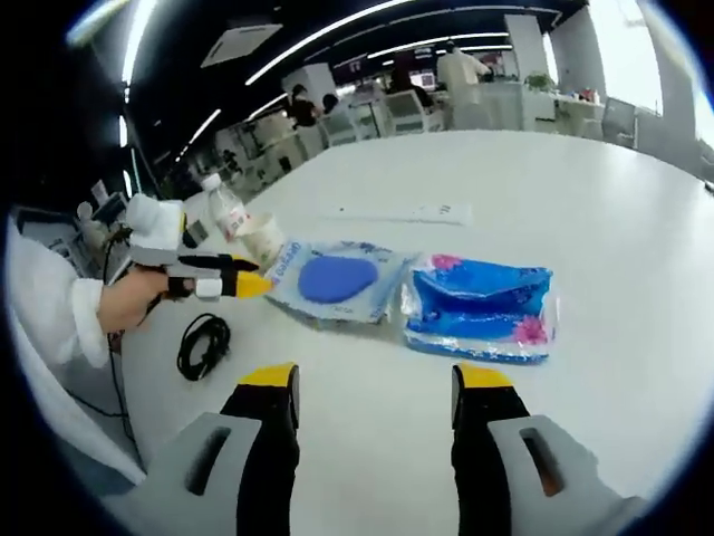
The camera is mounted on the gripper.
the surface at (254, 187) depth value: 4317 mm.
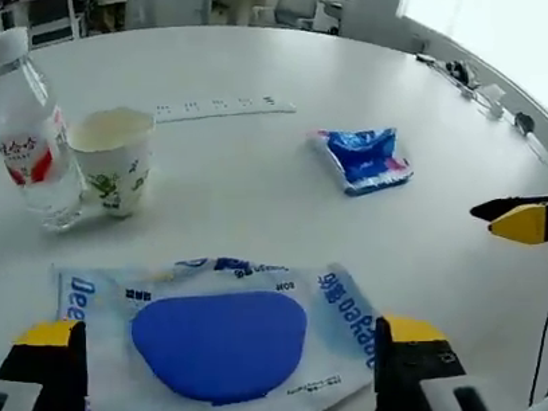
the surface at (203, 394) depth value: 123 mm.
